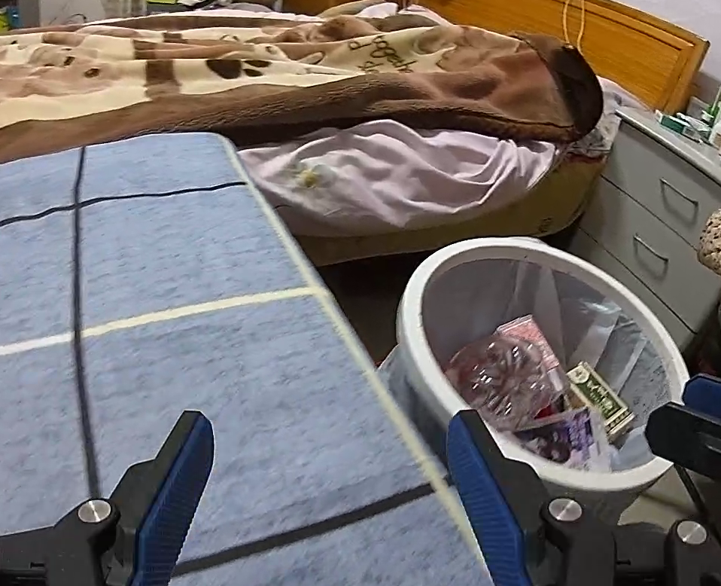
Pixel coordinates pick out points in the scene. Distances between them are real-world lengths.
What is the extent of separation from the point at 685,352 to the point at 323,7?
201.1cm

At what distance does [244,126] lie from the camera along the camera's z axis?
600 millimetres

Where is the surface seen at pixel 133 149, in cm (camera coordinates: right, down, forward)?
(-24.0, -15.4, 43.5)

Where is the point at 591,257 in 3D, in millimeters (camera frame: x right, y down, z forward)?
(536, -81, 978)

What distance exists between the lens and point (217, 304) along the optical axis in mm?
285

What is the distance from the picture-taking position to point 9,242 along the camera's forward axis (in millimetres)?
294

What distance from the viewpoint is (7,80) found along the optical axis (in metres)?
0.733

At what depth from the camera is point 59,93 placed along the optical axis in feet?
2.285

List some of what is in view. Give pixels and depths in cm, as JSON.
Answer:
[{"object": "blue checked cloth", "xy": [53, 343], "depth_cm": 23.6}]

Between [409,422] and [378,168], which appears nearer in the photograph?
[409,422]

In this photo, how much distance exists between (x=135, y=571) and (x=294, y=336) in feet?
0.718

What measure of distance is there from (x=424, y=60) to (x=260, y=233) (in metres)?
0.843

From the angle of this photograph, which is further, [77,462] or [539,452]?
[539,452]

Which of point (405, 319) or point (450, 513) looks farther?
point (405, 319)

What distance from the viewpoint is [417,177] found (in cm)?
70.2

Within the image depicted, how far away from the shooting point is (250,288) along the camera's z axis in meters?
0.303

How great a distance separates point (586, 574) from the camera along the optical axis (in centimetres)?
5.8

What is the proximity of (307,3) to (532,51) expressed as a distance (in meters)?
1.639
